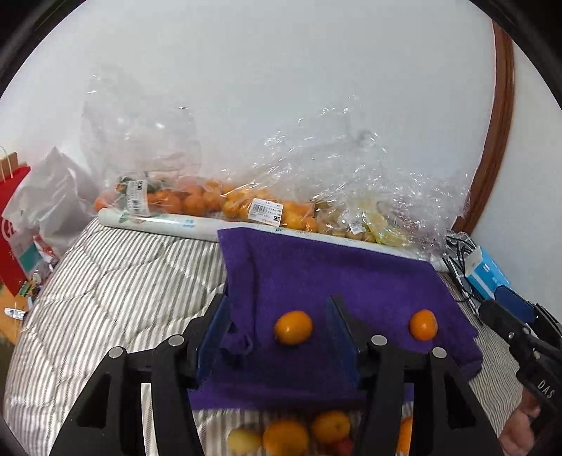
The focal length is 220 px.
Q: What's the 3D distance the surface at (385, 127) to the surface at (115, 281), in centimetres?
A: roughly 54.0 cm
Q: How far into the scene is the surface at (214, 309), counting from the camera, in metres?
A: roughly 0.096 m
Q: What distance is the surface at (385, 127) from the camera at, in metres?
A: roughly 0.363 m
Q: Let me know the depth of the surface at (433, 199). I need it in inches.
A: roughly 12.4 in
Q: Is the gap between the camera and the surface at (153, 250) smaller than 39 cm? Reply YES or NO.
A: YES
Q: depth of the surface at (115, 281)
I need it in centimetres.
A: roughly 20.8 cm
